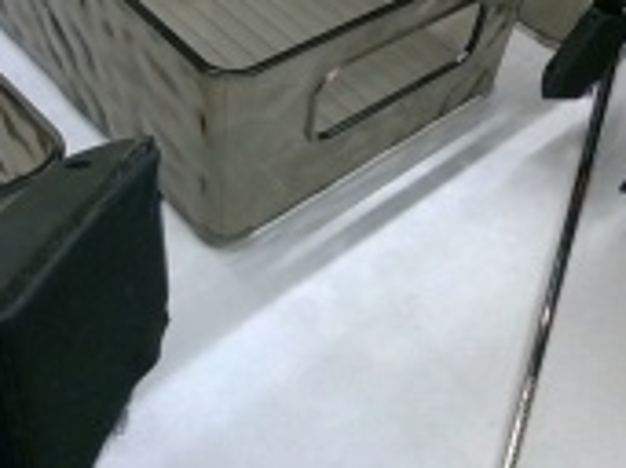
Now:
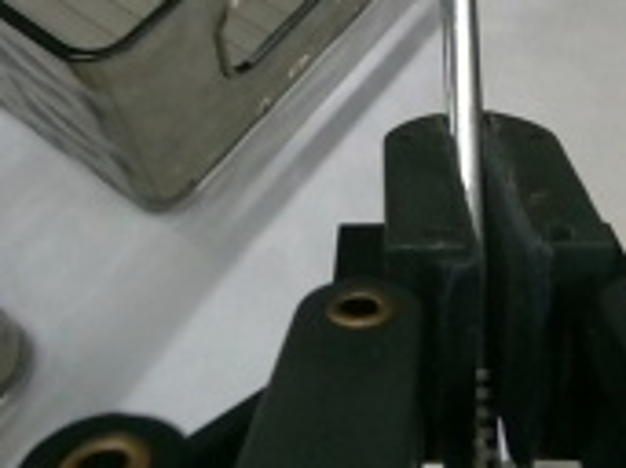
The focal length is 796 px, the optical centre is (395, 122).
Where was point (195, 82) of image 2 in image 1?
[284, 133]
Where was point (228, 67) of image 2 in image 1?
[311, 131]
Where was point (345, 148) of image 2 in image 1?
[385, 234]
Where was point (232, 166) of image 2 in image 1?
[285, 224]
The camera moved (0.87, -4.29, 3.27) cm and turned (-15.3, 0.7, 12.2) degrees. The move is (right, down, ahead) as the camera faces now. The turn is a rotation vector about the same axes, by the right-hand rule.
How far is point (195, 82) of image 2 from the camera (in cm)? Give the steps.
Match in image 1: (284, 133)
Lens distortion: small
Without the rotation = (284, 133) rotated by (15.3, -0.7, -12.2) degrees = (253, -57)
Disparity in y = -57 - 82 = -139 px
Pixels from centre = -57 - 122 = -179 px
Depth = (focal length · move down - pixels from centre · move ahead) / disparity = (796 · (-4.29) - (-179) · 3.27) / (-139) = (-3414.84 - (-585.33)) / (-139) = -2829.51 / (-139) = 20.4 cm
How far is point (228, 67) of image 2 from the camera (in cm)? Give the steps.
Match in image 1: (311, 131)
Lens distortion: small
Without the rotation = (311, 131) rotated by (15.3, -0.7, -12.2) degrees = (279, -65)
Disparity in y = -65 - 67 = -132 px
Pixels from centre = -65 - 122 = -187 px
Depth = (focal length · move down - pixels from centre · move ahead) / disparity = (796 · (-4.29) - (-187) · 3.27) / (-132) = (-3414.84 - (-611.49)) / (-132) = -2803.35 / (-132) = 21.2 cm
